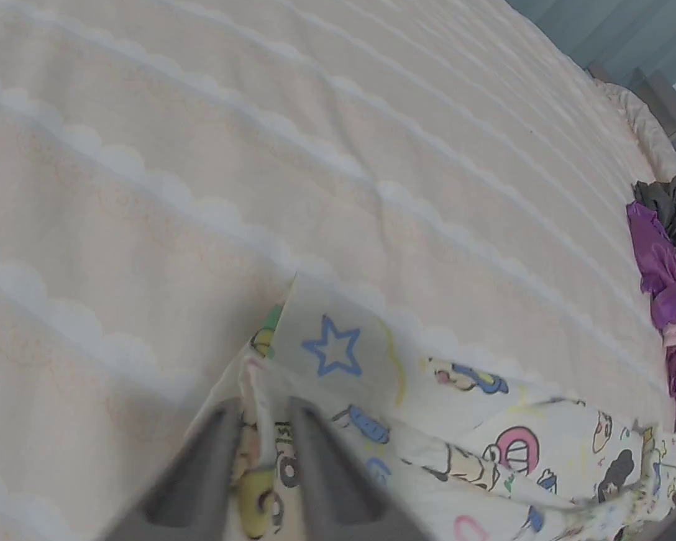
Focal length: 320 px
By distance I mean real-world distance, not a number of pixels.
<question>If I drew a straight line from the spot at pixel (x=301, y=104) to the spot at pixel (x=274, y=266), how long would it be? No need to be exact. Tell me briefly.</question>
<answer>Approximately 5 inches.</answer>
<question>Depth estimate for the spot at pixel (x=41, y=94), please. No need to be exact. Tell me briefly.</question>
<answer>About 5 inches.</answer>
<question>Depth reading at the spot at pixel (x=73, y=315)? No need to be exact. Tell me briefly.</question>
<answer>Estimated at 4 inches.</answer>
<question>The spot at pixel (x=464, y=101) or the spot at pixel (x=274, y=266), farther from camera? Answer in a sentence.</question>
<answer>The spot at pixel (x=464, y=101) is further.</answer>
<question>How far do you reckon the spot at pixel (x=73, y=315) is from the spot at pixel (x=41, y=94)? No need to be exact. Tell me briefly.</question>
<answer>roughly 5 inches</answer>
